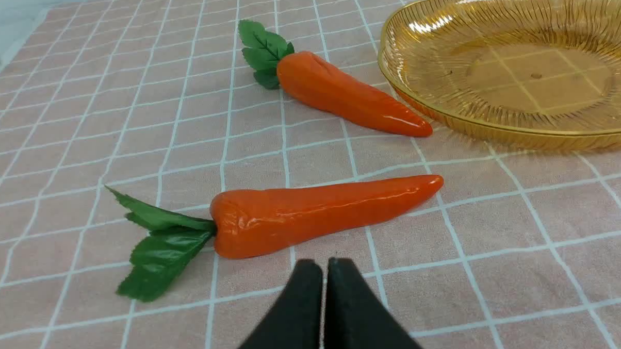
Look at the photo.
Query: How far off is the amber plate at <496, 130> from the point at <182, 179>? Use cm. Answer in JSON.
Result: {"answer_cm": 22.2}
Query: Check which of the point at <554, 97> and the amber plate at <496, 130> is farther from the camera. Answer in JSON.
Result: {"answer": "point at <554, 97>"}
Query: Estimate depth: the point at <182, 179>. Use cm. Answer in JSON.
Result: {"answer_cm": 35.1}
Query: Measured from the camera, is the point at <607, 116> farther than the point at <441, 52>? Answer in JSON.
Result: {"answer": false}
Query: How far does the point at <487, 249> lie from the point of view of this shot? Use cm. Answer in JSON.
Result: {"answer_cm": 26.1}
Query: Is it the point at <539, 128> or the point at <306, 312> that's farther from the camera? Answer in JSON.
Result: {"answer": "point at <539, 128>"}
